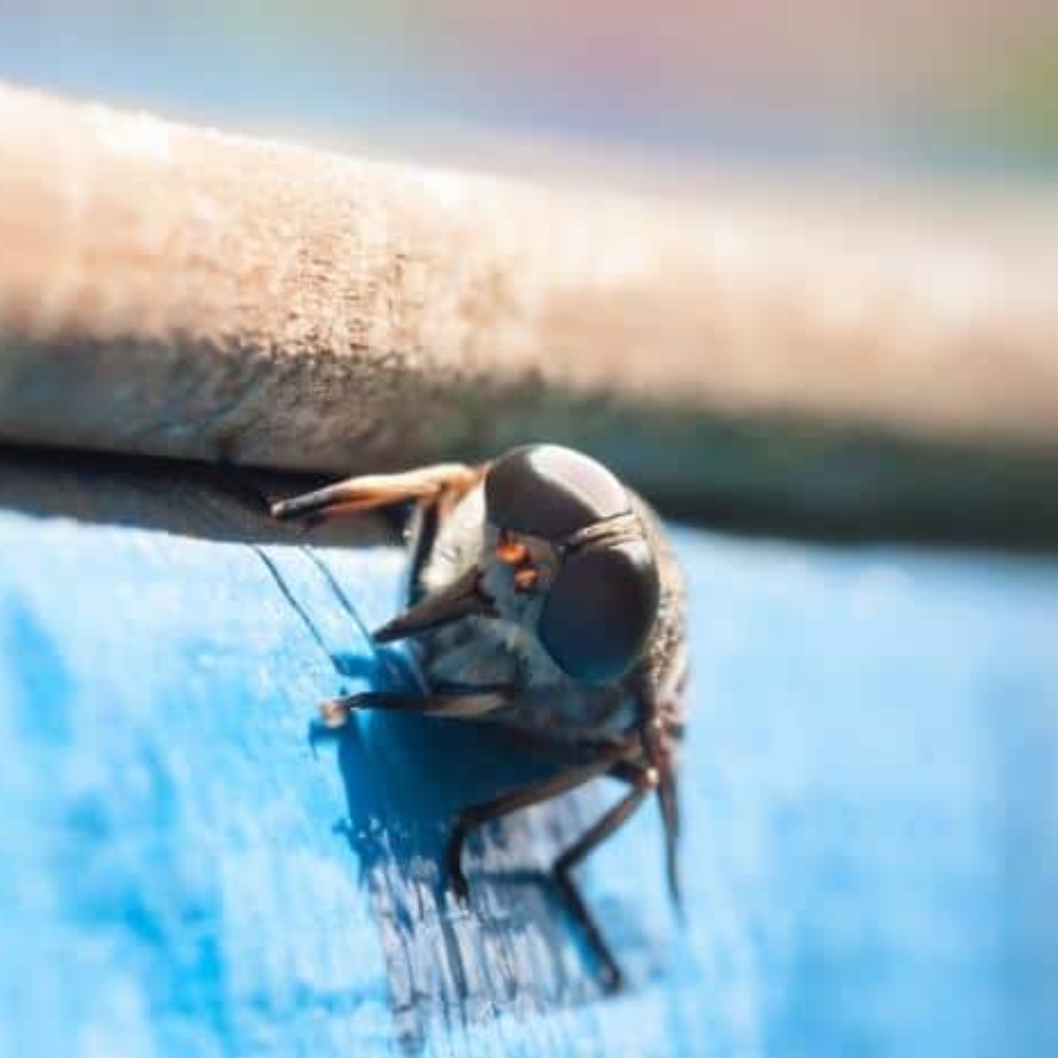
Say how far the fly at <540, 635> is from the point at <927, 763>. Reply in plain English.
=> Just about 2.9 centimeters.
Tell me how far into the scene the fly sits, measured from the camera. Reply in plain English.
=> 8.8 centimeters.
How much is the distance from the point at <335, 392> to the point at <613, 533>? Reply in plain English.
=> About 0.8 centimeters.
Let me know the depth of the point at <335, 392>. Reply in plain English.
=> Roughly 8.9 centimeters.
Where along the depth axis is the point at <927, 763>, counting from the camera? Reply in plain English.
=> The depth is 11.5 centimeters.
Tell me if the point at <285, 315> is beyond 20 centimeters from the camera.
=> no
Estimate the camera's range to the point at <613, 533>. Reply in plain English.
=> 8.7 centimeters from the camera.
